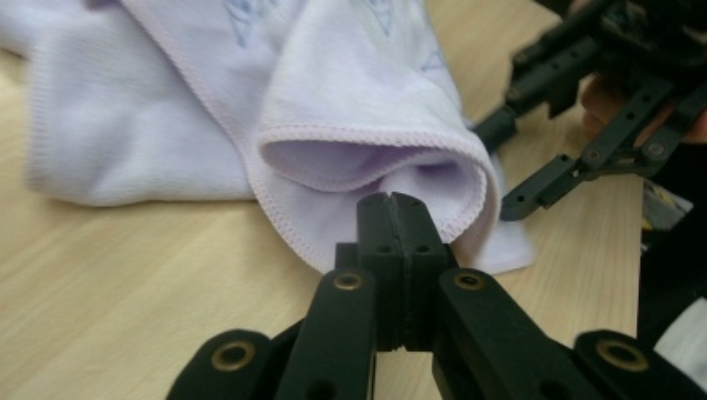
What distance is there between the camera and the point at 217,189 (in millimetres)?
152

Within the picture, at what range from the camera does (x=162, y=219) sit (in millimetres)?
147

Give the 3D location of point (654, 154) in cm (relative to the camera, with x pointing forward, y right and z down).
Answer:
(16.0, 13.4, -2.1)

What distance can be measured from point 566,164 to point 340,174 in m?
0.112

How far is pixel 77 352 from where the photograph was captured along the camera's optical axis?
114mm

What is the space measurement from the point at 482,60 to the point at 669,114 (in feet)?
0.516

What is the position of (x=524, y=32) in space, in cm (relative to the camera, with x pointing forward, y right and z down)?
(35.7, 16.9, -16.7)

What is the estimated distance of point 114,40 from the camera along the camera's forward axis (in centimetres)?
13.4

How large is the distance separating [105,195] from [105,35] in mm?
59

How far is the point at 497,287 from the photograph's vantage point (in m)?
0.069

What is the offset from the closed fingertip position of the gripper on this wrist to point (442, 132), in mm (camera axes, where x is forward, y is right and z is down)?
(-15, 15, -26)

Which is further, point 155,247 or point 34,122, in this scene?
point 155,247

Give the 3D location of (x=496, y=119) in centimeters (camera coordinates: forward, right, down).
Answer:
(19.7, 7.8, -4.4)

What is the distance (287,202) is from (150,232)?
5.6 centimetres

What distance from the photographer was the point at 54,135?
0.112 meters

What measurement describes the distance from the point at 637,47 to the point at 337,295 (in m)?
0.204

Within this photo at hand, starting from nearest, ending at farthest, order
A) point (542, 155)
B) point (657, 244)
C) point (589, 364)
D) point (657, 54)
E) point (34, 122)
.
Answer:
point (589, 364) → point (34, 122) → point (657, 54) → point (542, 155) → point (657, 244)

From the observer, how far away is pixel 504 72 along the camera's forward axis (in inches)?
11.79

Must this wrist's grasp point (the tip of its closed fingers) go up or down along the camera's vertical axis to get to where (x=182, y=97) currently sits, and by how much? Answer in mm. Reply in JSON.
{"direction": "up", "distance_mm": 51}

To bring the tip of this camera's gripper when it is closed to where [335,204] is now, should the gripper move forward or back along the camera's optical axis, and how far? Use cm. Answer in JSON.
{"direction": "forward", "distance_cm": 2.9}

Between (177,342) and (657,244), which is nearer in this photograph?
(177,342)

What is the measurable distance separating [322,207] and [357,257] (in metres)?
0.062

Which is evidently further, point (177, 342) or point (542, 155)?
point (542, 155)

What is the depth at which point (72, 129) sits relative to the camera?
117 mm

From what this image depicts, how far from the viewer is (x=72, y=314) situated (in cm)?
12.0

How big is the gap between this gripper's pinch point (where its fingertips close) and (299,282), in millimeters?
54

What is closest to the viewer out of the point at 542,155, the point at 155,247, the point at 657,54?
the point at 155,247
